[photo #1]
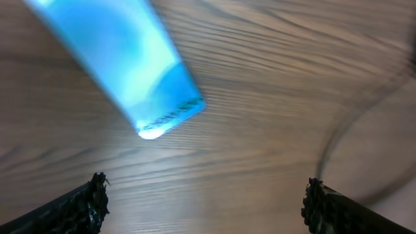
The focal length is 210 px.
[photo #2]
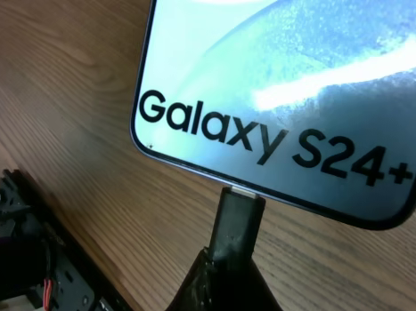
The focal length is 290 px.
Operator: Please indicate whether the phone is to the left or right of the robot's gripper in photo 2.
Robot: right
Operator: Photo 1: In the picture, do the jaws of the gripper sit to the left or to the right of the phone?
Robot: right
